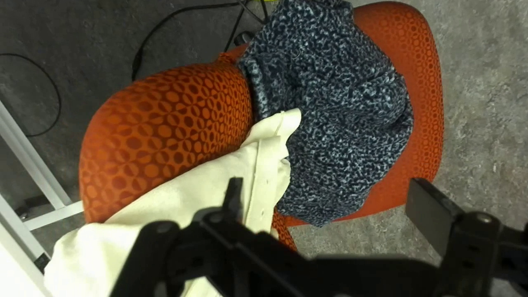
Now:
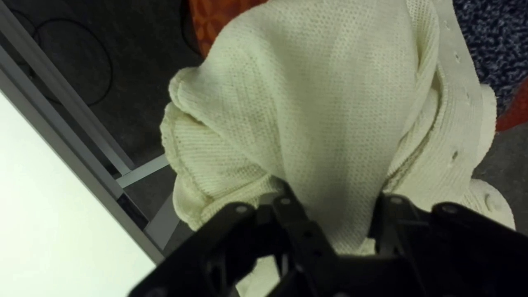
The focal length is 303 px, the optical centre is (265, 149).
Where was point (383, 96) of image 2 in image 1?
hidden
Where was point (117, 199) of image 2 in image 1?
[35, 259]
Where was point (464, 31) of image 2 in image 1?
[323, 154]
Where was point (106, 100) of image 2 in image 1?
[50, 133]
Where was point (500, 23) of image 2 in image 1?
[349, 151]
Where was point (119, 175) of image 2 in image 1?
[52, 208]
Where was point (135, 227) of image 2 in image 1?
hidden
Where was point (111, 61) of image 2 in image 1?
[60, 99]
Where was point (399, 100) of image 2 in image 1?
hidden
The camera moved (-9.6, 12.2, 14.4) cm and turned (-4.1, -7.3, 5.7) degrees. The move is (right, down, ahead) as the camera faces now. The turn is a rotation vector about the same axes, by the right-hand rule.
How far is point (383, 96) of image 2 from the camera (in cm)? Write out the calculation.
In image 1: hidden, so can't triangulate
Depth ≈ 13.9 cm
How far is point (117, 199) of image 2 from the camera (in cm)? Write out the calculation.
In image 1: (35, 259)
Lens distortion: small
Without the rotation = (35, 259) rotated by (4.1, 7.3, -5.7) degrees = (105, 246)
Shift in y = 246 - 199 = 47 px
Pixels from centre = 246 - 149 = 97 px
Depth = (focal length · move down - pixels from centre · move ahead) / shift = (303 · 12.2 - 97 · 14.4) / 47 = (3696.6 - 1396.8) / 47 = 2299.8 / 47 = 48.9 cm
